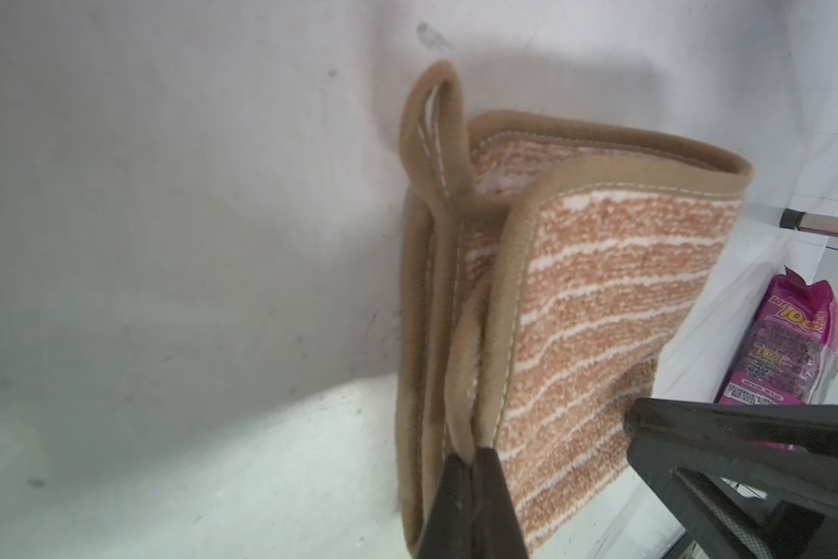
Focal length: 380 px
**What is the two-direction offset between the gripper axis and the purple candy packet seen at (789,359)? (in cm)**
The in-plane displacement from the gripper axis to the purple candy packet seen at (789,359) amounts to 29cm right and 13cm down.

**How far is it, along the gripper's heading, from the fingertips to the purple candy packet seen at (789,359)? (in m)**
The purple candy packet seen at (789,359) is 0.18m ahead.

